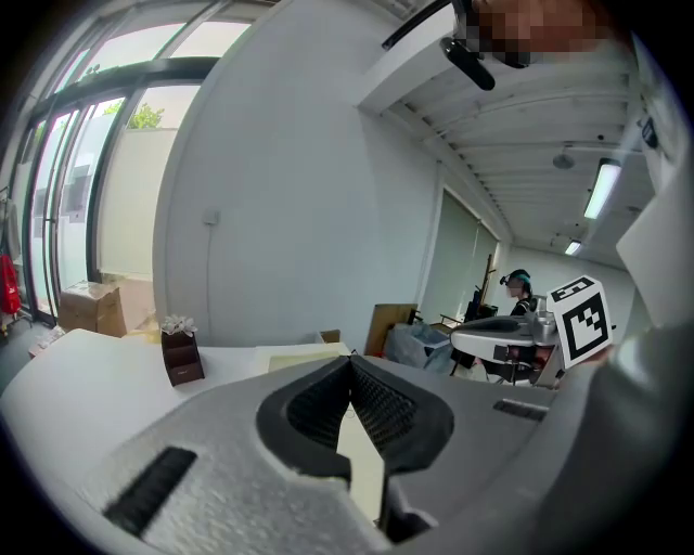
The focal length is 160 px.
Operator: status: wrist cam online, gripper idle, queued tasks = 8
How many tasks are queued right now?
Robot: There are 8 tasks queued.
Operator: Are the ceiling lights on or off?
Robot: The ceiling lights are on.
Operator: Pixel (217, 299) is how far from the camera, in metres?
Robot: 0.870 m
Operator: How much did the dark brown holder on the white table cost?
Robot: I can't tell what it cost from a photo.
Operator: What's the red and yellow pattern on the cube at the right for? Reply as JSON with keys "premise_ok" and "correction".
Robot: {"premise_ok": false, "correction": "The pattern on the cube is black and white, not red and yellow."}
